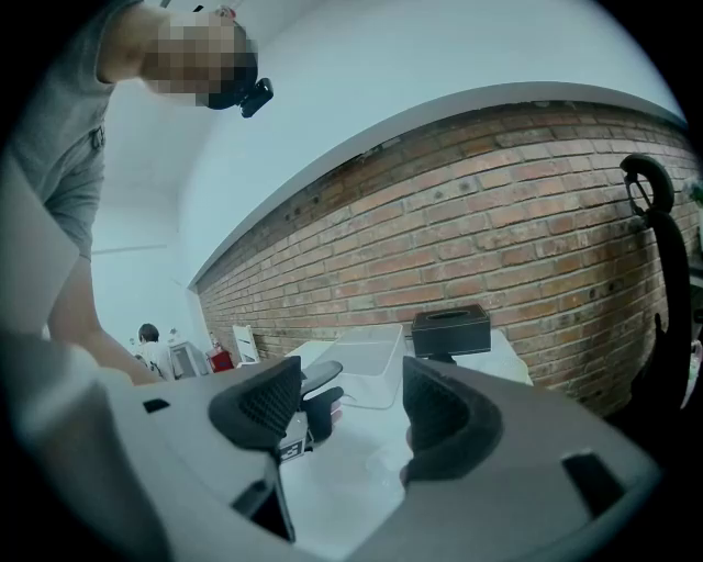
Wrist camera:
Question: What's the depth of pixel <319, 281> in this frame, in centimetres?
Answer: About 70.4 centimetres

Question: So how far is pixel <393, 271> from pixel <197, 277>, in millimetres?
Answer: About 2064 millimetres

